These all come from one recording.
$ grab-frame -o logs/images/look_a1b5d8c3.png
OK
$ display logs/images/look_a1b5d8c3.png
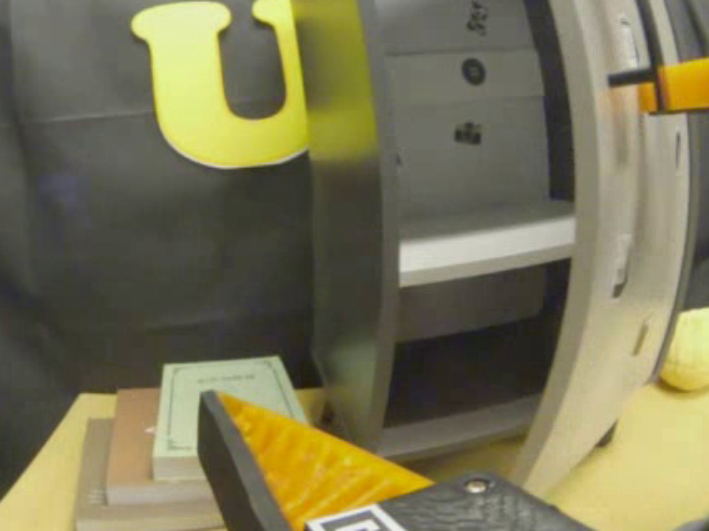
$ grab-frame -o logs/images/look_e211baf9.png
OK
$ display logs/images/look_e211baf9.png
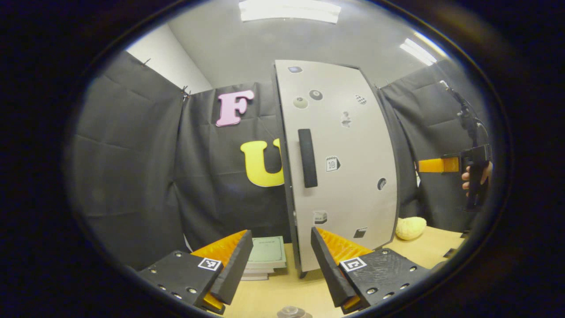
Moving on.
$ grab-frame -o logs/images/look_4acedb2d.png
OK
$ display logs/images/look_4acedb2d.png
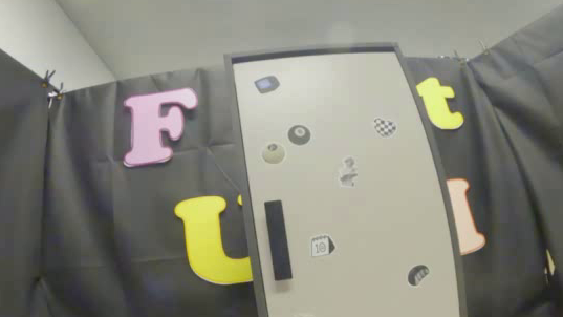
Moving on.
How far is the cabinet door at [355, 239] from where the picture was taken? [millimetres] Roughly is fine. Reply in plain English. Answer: The camera is separated from the cabinet door at [355, 239] by 612 mm.
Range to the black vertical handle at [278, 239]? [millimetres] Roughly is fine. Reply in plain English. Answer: The distance between the lens and the black vertical handle at [278, 239] is 605 mm.
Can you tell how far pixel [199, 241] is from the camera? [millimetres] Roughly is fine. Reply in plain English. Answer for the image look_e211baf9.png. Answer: Pixel [199, 241] sits 794 mm from the camera.
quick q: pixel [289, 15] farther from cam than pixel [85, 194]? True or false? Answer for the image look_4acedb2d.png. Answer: true
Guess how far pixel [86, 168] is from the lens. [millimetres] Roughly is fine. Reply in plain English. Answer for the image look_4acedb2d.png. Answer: The camera is separated from pixel [86, 168] by 1167 mm.
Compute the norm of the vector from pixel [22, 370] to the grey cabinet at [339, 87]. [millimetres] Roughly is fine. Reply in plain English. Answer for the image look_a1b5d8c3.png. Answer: Going straight from pixel [22, 370] to the grey cabinet at [339, 87] covers 820 mm.
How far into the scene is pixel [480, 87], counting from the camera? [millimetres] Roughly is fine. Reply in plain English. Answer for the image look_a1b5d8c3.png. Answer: The depth at pixel [480, 87] is 800 mm.
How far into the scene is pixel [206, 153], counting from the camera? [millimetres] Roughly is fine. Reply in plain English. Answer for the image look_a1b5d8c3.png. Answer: The depth at pixel [206, 153] is 857 mm.
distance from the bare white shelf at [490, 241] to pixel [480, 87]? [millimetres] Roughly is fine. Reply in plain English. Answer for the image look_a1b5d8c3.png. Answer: Between the bare white shelf at [490, 241] and pixel [480, 87], the distance is 340 mm.
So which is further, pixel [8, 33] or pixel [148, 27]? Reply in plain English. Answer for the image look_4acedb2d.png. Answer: Of pixel [8, 33] and pixel [148, 27], the one with the larger depth is pixel [148, 27].
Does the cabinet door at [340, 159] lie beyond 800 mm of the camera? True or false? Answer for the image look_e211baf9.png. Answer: false
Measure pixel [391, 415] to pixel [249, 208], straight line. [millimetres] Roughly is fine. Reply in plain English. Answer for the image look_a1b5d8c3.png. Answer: Measured point to point, pixel [391, 415] and pixel [249, 208] are 478 mm apart.
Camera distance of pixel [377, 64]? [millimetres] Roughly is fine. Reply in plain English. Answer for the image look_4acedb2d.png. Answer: Pixel [377, 64] has a depth from the camera of 780 mm.
